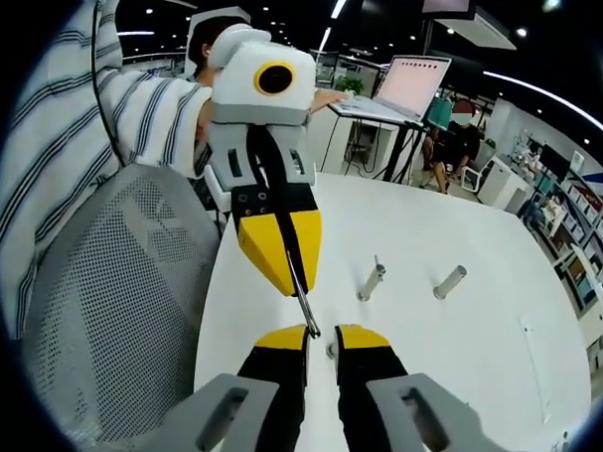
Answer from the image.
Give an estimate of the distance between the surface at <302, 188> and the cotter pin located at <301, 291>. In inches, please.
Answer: 2.6
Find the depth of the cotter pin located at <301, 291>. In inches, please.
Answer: 4.4
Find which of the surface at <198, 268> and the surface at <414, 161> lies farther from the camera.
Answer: surface at <414, 161>
